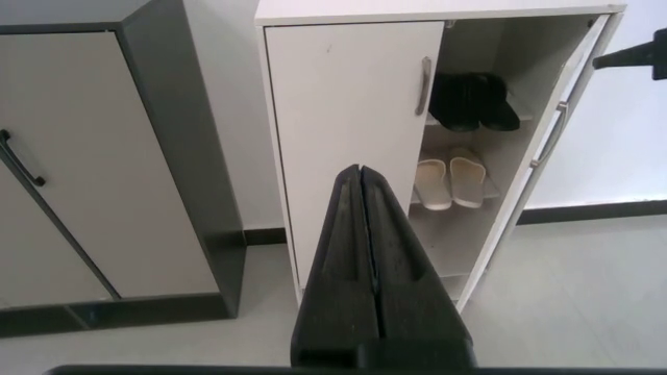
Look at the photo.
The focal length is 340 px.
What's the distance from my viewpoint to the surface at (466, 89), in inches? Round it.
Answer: 20
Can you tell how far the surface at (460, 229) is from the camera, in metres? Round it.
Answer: 0.75
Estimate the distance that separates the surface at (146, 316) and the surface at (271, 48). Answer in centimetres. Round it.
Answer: 62
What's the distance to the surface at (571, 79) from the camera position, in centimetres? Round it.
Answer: 43
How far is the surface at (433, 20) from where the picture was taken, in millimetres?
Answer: 359
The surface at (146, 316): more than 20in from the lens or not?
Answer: Yes
